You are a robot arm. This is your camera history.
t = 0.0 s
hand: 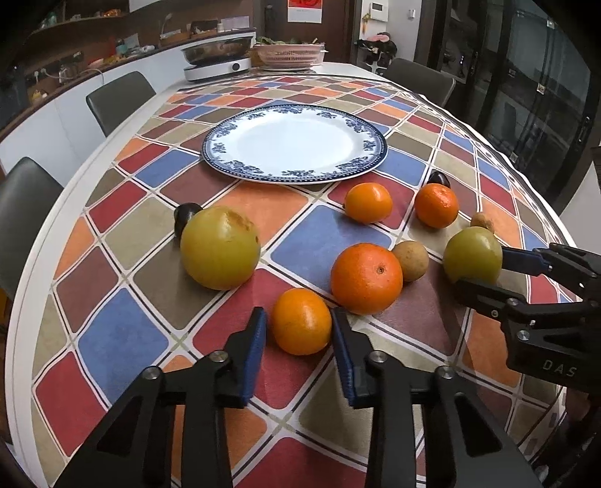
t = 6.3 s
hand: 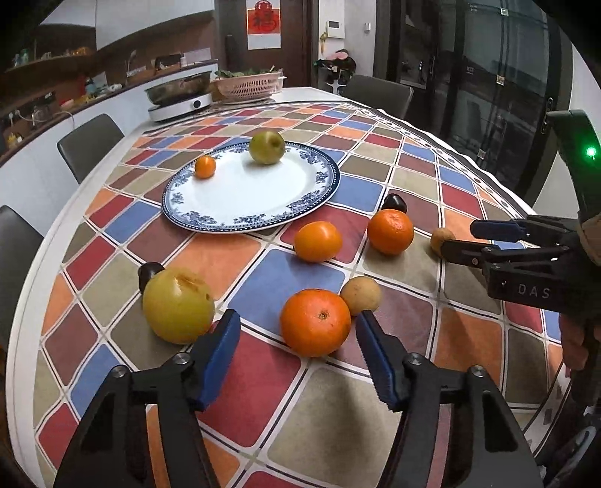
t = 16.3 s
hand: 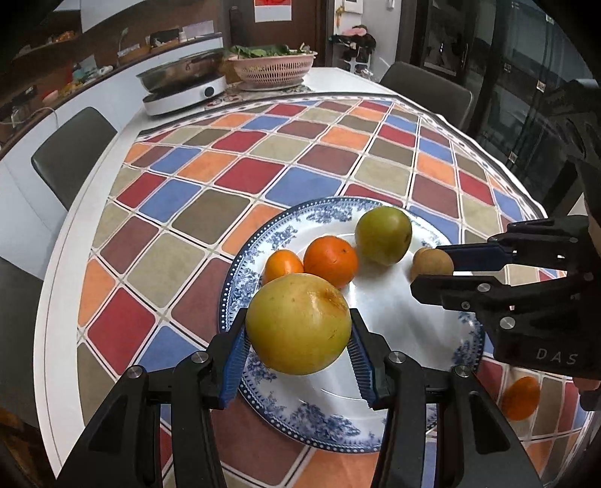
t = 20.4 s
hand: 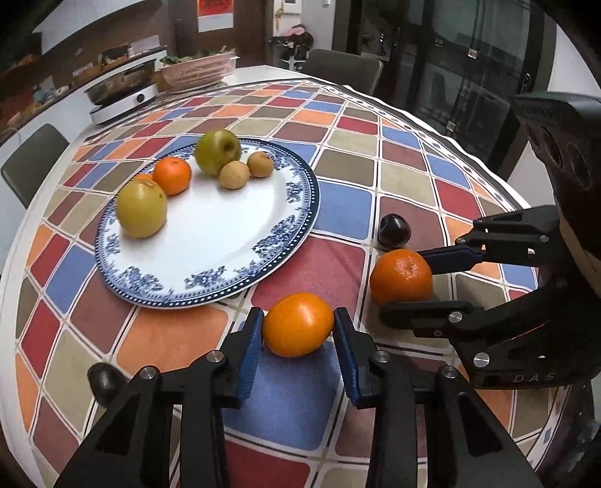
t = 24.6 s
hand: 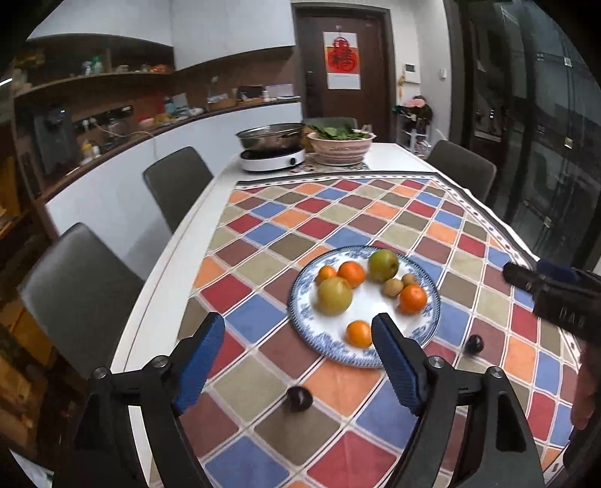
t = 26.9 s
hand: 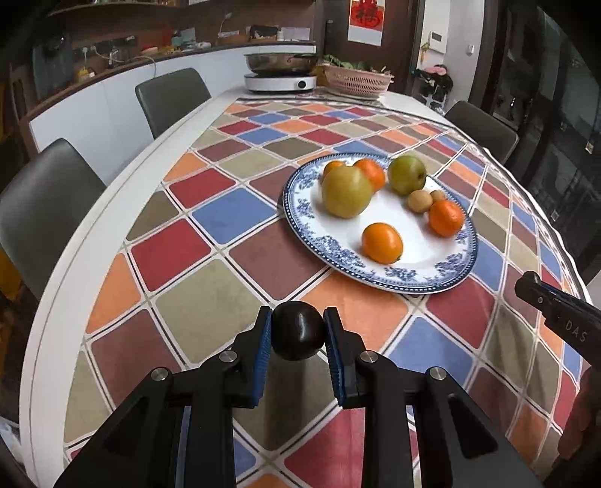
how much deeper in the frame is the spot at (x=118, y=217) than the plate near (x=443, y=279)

57 mm more distance.

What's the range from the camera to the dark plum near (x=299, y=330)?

I'd estimate 101 mm.

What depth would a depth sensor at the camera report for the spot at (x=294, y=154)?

The depth is 313 mm.

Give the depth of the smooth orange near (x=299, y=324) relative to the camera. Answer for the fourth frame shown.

The depth is 104 mm.

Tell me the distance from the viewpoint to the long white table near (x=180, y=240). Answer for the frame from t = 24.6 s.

It's roughly 496 mm from the lens.

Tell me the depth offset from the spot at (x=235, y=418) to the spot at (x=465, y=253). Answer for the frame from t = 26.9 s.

The spot at (x=465, y=253) is farther by 75 mm.

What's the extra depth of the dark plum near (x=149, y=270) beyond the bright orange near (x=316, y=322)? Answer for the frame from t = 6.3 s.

Around 33 mm, I think.

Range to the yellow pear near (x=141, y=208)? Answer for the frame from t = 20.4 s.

It's about 147 mm away.

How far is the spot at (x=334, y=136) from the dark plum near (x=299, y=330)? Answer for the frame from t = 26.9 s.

Looks like 369 mm.

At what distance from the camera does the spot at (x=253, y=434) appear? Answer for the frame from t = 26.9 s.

106 mm or so.

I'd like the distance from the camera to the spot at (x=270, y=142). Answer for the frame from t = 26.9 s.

About 339 mm.

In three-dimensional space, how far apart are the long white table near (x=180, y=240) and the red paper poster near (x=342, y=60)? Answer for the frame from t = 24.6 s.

I get 2345 mm.

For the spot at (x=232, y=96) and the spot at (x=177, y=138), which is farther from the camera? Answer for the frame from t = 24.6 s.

I'd go with the spot at (x=232, y=96).

